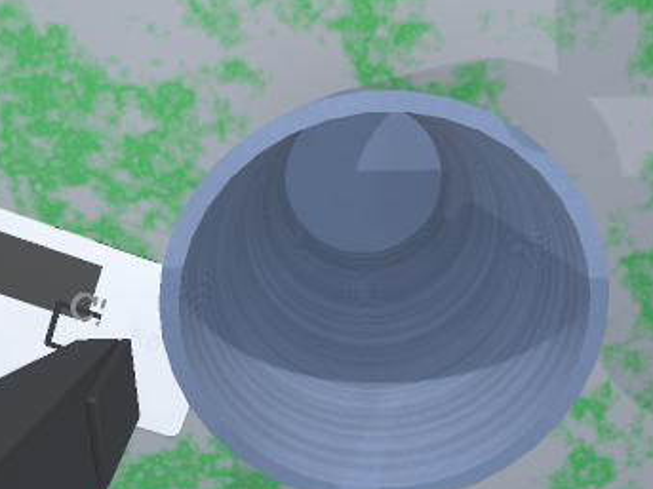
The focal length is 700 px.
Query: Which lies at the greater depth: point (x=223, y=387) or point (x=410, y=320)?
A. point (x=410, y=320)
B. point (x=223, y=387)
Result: A
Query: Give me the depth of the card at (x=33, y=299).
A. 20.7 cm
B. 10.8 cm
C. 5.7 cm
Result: A
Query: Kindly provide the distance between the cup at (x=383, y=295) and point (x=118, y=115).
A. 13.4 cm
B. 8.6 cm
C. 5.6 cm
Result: B
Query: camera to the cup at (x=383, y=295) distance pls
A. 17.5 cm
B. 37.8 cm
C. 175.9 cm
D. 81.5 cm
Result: A
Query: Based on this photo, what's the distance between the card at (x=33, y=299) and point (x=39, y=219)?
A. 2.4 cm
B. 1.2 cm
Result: A
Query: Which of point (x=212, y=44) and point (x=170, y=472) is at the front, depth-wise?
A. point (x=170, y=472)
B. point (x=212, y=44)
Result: B
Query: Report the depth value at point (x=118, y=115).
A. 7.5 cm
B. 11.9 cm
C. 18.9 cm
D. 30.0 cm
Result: C
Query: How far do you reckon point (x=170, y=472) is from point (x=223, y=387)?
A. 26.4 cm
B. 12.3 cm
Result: B
